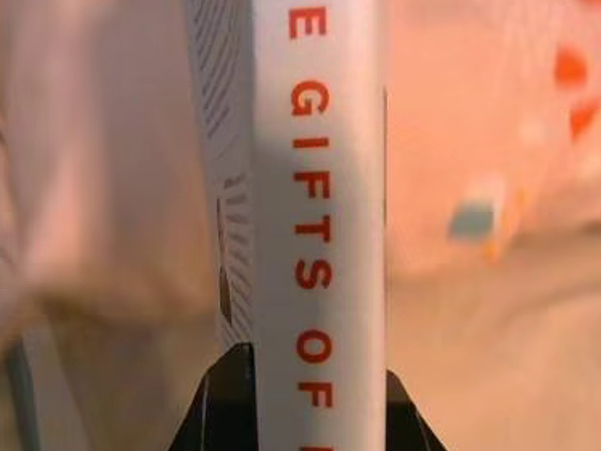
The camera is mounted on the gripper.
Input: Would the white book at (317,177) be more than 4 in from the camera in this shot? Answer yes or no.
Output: no
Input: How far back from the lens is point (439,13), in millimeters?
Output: 325
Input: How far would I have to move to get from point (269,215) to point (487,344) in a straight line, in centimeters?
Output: 33
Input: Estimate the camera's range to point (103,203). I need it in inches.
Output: 9
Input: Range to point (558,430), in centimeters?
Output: 34
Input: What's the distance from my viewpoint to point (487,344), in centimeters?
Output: 37
